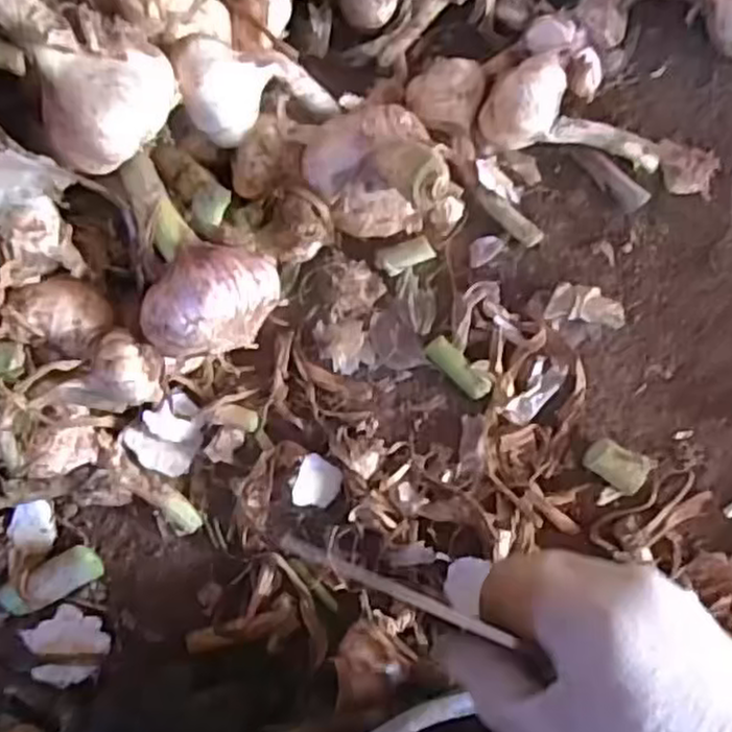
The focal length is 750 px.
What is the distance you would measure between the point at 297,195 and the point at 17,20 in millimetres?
160

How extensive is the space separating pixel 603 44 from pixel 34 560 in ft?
1.516

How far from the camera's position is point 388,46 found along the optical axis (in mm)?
470

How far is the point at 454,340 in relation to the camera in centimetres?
45.6

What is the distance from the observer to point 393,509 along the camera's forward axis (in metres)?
0.441

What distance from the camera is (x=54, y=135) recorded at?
35.7 cm

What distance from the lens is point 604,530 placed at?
438mm

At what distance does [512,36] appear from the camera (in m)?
0.477

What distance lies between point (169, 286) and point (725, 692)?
282 millimetres

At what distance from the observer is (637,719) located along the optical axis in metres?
0.227

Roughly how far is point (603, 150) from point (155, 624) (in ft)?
1.294

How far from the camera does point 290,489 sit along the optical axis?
0.444 meters

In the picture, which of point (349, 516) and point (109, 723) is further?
point (349, 516)

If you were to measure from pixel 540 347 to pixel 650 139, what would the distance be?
0.146 meters

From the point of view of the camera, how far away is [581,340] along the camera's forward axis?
45.7cm

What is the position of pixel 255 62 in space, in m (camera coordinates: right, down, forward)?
(-0.059, -0.158, 0.399)

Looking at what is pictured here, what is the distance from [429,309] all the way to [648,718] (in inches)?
10.93

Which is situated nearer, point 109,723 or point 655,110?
point 109,723

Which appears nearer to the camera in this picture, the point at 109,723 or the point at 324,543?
the point at 109,723

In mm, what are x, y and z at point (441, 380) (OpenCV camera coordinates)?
(45, 10, 457)

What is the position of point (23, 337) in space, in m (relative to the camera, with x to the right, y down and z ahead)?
(-0.171, -0.014, 0.366)
